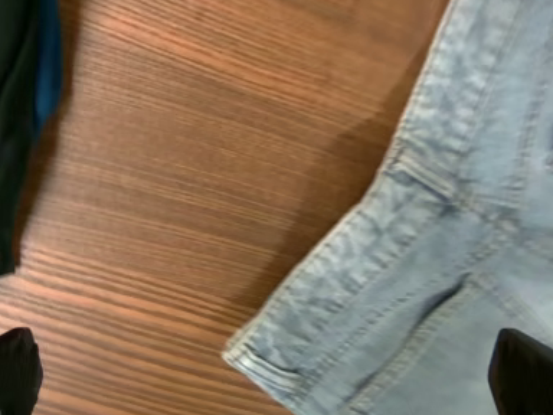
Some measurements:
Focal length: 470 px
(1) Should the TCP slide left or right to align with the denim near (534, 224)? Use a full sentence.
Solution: To line up with the denim near (534, 224), the gripper must shift right.
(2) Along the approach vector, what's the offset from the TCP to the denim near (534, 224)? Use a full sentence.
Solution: In the pointing direction, the distance still to close between the jaws and the denim near (534, 224) is 18.9 centimetres.
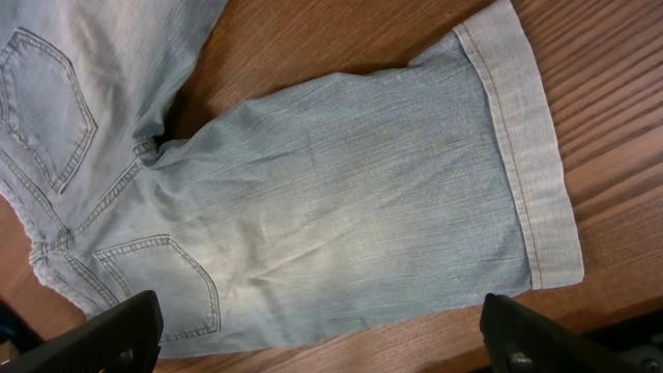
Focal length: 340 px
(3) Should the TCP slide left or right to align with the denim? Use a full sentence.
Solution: To line up with the denim, the gripper must shift right.
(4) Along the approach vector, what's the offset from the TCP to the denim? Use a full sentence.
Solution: In the pointing direction, the distance still to close between the jaws and the denim is 17.1 centimetres.
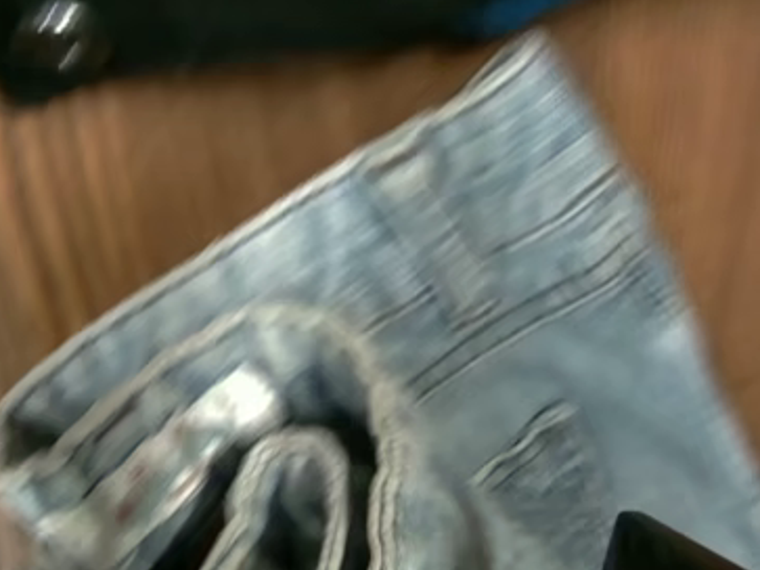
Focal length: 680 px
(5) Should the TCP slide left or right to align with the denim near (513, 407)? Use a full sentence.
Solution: To line up with the denim near (513, 407), the gripper must shift right.
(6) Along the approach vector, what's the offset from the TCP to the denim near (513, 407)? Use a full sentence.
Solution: In the pointing direction, the distance still to close between the jaws and the denim near (513, 407) is 8.9 centimetres.
